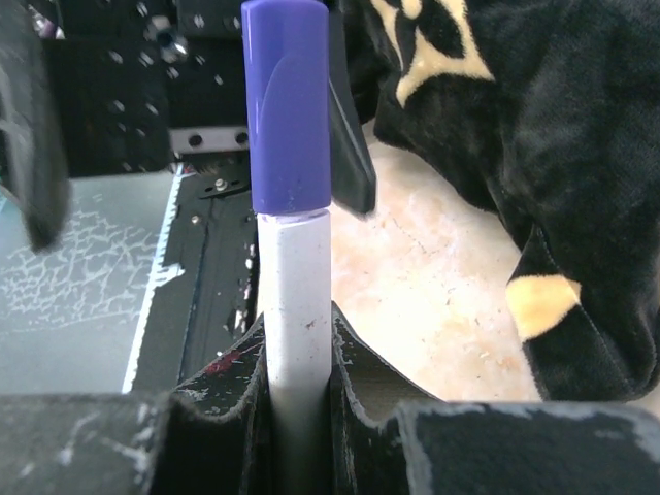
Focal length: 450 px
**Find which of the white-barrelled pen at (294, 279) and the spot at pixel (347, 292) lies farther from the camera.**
the spot at pixel (347, 292)

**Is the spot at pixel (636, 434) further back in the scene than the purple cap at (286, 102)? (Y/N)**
N

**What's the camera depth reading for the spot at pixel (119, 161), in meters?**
0.169 m

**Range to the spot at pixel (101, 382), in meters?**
0.432 m

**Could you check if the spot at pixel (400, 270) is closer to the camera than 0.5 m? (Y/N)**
Y

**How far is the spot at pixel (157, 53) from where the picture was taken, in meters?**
0.165 m

